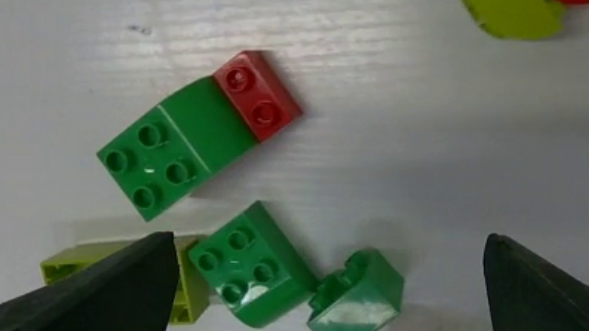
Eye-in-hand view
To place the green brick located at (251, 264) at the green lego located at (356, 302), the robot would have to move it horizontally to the right in the image.
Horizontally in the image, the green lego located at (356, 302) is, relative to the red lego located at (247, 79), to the right.
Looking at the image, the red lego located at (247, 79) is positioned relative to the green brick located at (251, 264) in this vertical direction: up.
